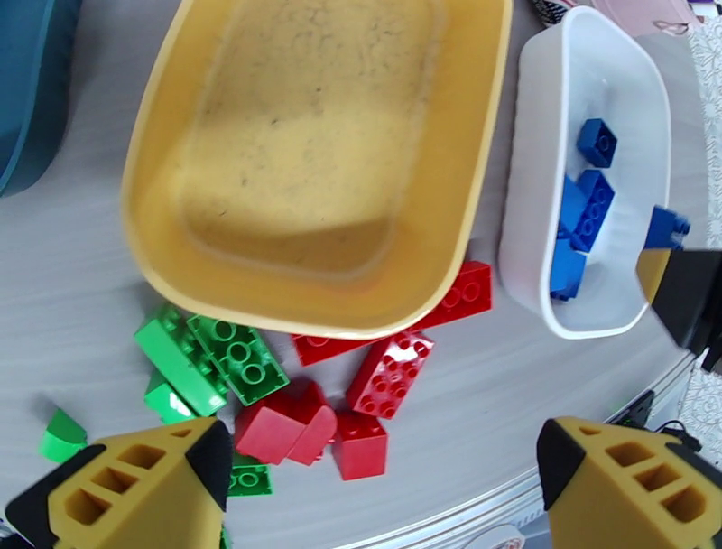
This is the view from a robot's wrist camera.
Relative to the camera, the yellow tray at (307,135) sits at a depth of 21.0cm.
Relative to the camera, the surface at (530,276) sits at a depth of 22.7cm.
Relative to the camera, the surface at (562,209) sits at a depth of 24.8cm.
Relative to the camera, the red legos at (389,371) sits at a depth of 23.6cm.
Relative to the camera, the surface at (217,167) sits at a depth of 19.5cm.
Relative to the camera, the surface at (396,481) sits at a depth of 28.7cm.
